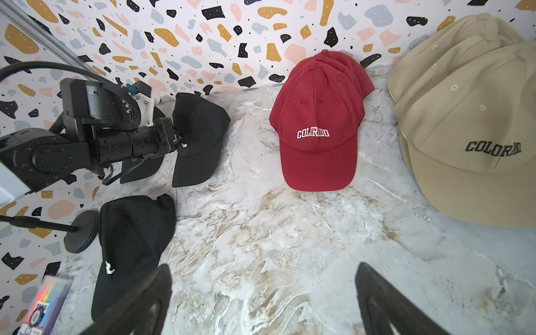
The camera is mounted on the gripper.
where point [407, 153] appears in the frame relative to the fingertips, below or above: above
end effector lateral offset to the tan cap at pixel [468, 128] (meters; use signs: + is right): +0.31
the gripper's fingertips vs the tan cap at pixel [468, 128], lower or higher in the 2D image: lower
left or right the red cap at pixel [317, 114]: right
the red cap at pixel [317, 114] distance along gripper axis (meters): 0.31
